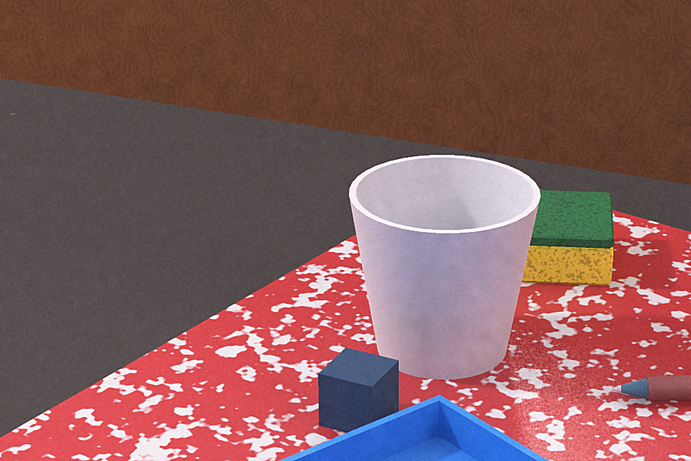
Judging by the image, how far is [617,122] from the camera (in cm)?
134.6

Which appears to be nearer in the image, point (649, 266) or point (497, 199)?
point (497, 199)

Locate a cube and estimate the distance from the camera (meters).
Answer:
(357, 390), 0.840 meters

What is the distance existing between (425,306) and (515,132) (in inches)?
20.66

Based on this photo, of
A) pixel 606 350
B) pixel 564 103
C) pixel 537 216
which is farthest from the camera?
pixel 564 103

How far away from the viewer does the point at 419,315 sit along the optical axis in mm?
877

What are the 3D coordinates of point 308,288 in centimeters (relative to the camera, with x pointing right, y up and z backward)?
(-1.9, -2.9, -98.0)

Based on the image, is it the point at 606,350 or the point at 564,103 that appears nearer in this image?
the point at 606,350

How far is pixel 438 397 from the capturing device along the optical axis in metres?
0.838

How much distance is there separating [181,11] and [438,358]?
625 millimetres

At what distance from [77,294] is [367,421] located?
0.663ft

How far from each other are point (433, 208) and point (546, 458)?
153 millimetres

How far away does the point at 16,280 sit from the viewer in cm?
99.0

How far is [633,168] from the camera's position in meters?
1.355

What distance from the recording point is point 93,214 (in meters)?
1.063

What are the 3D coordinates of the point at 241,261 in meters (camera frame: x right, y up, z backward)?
(-0.054, -0.016, -1.009)

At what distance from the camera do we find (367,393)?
839mm

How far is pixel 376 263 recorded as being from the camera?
0.877 m
